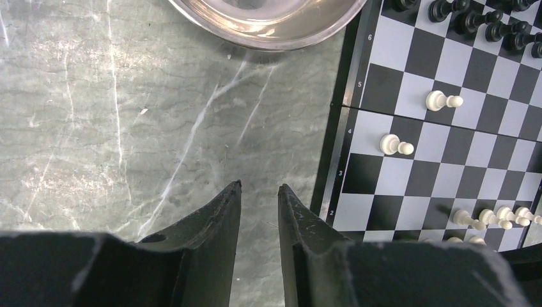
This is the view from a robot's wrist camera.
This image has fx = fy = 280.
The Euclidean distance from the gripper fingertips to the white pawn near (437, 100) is sixteen centimetres.
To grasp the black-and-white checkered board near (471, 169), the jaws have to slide right.
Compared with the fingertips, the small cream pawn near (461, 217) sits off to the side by eighteen centimetres right.
